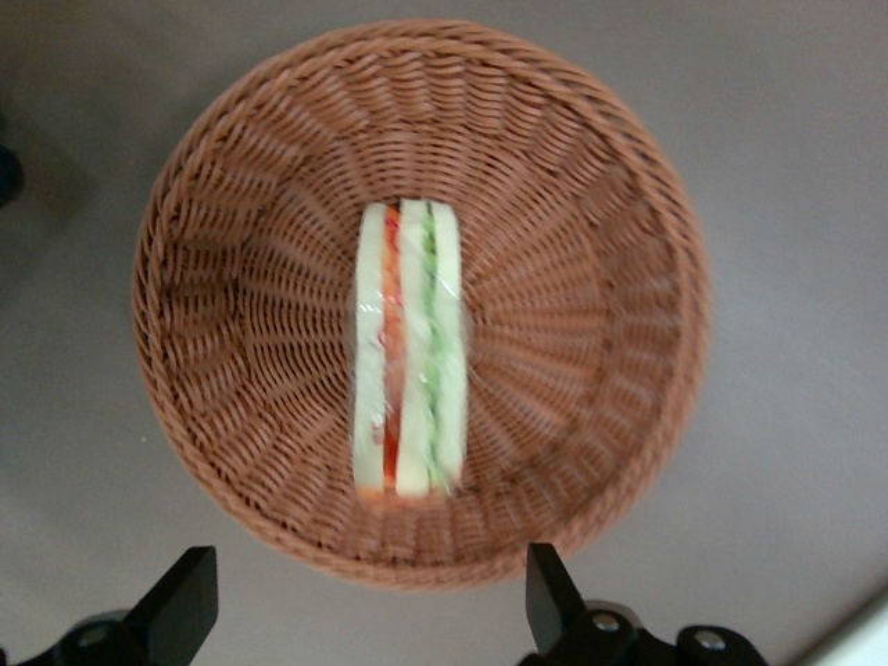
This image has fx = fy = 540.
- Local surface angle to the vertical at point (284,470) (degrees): 32
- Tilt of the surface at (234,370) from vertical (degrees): 33
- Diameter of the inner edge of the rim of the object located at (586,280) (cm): 27.2
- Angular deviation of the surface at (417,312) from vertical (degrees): 46
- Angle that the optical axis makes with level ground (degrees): 78
